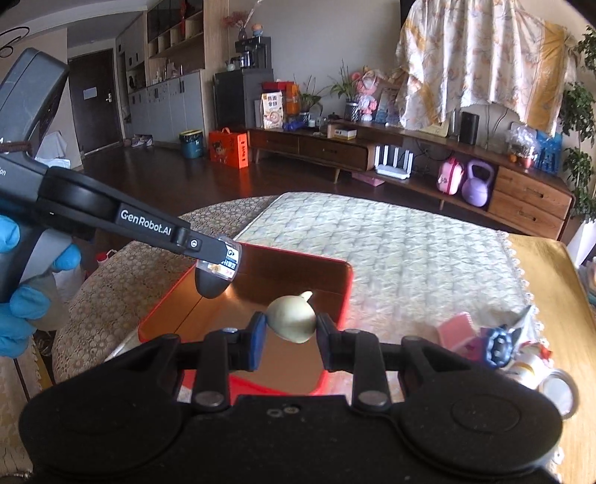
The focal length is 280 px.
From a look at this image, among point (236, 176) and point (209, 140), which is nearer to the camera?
point (236, 176)

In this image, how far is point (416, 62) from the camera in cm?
128.3

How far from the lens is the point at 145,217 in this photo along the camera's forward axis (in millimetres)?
114

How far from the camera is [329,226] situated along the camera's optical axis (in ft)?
1.673

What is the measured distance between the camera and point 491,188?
1260mm

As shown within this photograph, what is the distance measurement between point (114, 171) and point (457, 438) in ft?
11.780

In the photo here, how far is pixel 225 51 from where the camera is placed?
2289 mm

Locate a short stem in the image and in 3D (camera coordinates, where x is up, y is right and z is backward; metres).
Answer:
[292,315], at (-0.029, 0.000, -0.132)

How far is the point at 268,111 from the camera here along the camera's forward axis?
2.110 m

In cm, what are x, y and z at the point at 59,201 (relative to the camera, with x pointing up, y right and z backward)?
(2.1, -9.1, -7.8)

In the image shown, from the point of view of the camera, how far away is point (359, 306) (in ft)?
1.132

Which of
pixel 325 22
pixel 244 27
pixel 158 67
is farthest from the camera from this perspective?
pixel 158 67

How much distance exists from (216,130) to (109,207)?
2.885 m

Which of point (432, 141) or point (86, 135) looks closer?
point (432, 141)

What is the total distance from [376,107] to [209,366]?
2.103m

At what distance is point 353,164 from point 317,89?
0.801m

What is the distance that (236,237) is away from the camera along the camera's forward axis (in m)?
0.485

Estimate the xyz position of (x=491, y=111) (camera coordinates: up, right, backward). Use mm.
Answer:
(909, 1271, -1253)
